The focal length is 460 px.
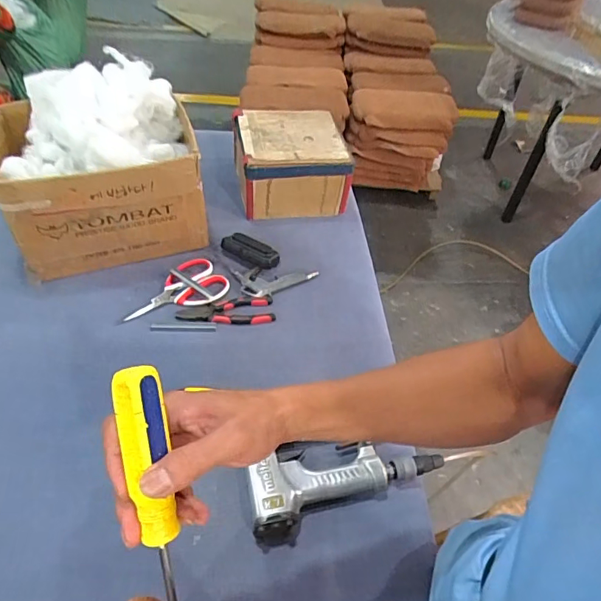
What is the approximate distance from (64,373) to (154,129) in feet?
1.44

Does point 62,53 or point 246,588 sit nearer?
point 246,588

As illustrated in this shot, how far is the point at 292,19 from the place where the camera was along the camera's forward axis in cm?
229.2

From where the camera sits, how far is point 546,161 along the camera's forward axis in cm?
189.0

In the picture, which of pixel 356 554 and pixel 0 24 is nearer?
pixel 356 554

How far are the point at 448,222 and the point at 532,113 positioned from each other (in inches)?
22.28

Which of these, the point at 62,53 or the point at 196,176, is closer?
the point at 196,176

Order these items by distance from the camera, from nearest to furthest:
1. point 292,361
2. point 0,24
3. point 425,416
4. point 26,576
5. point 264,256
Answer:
1. point 425,416
2. point 26,576
3. point 292,361
4. point 264,256
5. point 0,24

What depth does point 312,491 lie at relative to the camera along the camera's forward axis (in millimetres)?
552

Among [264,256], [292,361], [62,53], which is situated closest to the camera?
[292,361]

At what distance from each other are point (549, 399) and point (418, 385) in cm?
11.2

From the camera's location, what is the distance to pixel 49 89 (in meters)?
0.70

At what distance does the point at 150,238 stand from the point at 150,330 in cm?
17.1

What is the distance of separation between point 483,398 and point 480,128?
2548mm

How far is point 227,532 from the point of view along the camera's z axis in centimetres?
53.1

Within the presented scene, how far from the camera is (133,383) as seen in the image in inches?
11.19

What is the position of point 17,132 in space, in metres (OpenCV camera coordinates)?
(-0.485, -0.288, 0.795)

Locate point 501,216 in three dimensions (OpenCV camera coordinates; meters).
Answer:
(0.956, -0.401, 2.185)

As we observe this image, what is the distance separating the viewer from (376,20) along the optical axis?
2.02m

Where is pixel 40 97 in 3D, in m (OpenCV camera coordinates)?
(-0.395, -0.308, 0.705)

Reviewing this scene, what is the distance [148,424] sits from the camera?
0.939 ft

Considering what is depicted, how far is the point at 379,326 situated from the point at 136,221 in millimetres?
436

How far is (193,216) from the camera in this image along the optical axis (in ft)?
2.62
